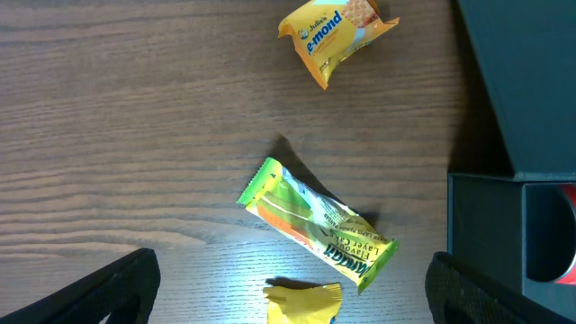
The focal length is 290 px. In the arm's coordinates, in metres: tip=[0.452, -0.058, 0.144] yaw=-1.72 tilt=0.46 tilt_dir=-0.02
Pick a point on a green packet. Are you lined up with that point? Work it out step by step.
Green packet: pixel (317, 221)
Spot straight below the gripper: (299, 207)
Gap right in the picture ≈ 0.013 m
Gap up in the picture ≈ -0.012 m
Picture right, in the arm's axes = (cos(yaw), sin(yaw)) = (cos(-1.72), sin(-1.72)) = (-0.149, -0.989)
Picture up, in the arm's axes = (-sin(yaw), cos(yaw)) = (0.989, -0.149)
Move = gap right · picture right + gap up · picture up = 0.013 · (-0.149, -0.989) + (-0.012) · (0.989, -0.149) = (-0.014, -0.011) m
Target = tip + move = (0.452, -0.058) + (-0.014, -0.011) = (0.438, -0.069) m
Distance to move = √((-0.014)² + (-0.011)²) = 0.018 m
Lined up (within 0.02 m)? 0.018 < 0.02, so yes
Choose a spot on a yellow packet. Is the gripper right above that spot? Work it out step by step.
Yellow packet: pixel (299, 306)
Spot straight below the gripper: (299, 207)
Gap right in the picture ≈ 0.000 m
Gap up in the picture ≈ -0.080 m
Picture right, in the arm's axes = (cos(yaw), sin(yaw)) = (cos(-1.72), sin(-1.72)) = (-0.149, -0.989)
Picture up, in the arm's axes = (-sin(yaw), cos(yaw)) = (0.989, -0.149)
Move = gap right · picture right + gap up · picture up = 0.000 · (-0.149, -0.989) + (-0.080) · (0.989, -0.149) = (-0.079, 0.012) m
Target = tip + move = (0.452, -0.058) + (-0.079, 0.012) = (0.373, -0.046) m
Distance to move = √((-0.079)² + 0.012²) = 0.080 m
Lined up (within 0.02 m)? 0.080 ≥ 0.02, so no
